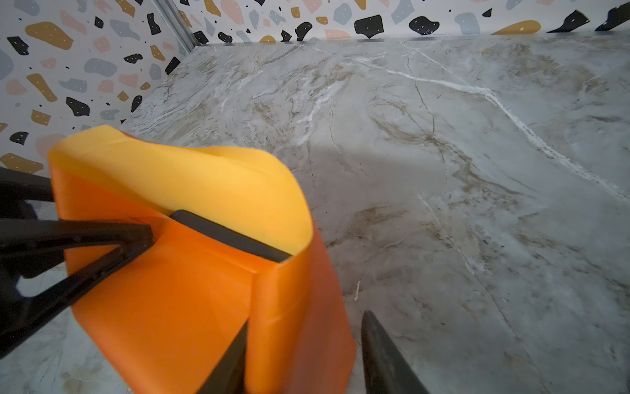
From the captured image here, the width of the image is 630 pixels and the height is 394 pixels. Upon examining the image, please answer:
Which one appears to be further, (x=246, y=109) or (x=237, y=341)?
(x=246, y=109)

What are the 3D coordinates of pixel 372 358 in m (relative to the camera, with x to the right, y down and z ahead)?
(0.020, 0.052, 0.079)

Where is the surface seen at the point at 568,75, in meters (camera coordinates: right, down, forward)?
(0.307, -0.137, 0.277)

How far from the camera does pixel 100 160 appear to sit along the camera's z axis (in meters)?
0.115

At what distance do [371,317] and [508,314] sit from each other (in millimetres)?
169

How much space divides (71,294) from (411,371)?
0.165m

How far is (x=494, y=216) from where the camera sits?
221mm

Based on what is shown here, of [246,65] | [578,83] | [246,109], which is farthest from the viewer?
[246,65]

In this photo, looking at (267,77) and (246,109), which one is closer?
(246,109)

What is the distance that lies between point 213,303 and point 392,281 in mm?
157

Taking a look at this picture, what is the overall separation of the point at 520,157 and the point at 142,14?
81.9 centimetres

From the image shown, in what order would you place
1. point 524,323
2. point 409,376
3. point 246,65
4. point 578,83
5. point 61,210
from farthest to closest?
point 246,65 > point 578,83 > point 524,323 > point 61,210 > point 409,376

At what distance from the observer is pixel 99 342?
0.423ft

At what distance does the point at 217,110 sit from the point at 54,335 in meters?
0.384

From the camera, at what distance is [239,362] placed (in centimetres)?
6.8

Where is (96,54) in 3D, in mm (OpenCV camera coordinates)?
(-498, -302, 504)

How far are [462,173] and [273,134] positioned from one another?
263 mm

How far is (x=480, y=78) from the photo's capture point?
12.18 inches

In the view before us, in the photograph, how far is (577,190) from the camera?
0.702 feet

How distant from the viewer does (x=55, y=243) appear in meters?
0.105

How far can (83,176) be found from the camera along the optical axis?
0.115 meters

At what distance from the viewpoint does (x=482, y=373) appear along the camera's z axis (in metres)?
0.172

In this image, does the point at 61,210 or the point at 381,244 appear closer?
the point at 61,210
